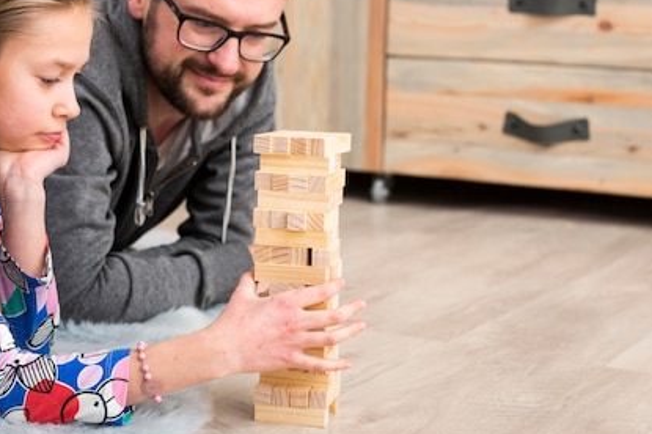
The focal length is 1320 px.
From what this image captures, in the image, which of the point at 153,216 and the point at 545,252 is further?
the point at 545,252

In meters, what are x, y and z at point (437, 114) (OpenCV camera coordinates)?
(0.22, -0.20, 2.57)

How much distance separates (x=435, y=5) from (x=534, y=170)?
1.22ft

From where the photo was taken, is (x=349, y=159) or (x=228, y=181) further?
(x=349, y=159)

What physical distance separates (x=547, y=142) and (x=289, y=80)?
0.55m

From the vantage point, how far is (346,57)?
2.64m

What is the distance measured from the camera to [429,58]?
2.57 metres

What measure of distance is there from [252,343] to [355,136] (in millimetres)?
1456

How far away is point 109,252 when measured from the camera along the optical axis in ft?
5.25

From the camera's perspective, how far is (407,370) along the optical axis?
151cm

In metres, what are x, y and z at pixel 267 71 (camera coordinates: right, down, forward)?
(-0.08, -0.19, 1.70)

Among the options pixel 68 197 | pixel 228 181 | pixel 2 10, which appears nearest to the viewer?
pixel 2 10

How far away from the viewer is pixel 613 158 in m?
2.45

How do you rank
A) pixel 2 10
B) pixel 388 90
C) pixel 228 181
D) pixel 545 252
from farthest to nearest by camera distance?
pixel 388 90 > pixel 545 252 > pixel 228 181 > pixel 2 10

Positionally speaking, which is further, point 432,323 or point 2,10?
point 432,323

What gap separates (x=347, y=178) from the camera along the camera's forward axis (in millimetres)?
2944

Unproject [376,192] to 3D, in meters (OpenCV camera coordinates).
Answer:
(0.10, -0.05, 2.66)

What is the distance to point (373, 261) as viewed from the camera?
210cm

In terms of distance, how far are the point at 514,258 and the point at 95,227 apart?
88 cm

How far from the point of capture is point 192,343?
4.00ft

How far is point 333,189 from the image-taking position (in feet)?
4.12

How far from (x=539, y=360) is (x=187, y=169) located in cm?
51

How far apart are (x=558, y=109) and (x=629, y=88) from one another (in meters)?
0.13
